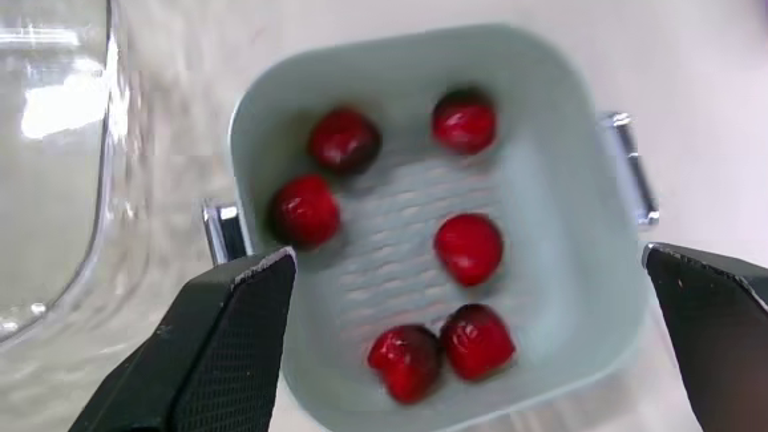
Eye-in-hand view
What's the grasp width for the red cherry located at (468, 239)?
Answer:
3.2 cm.
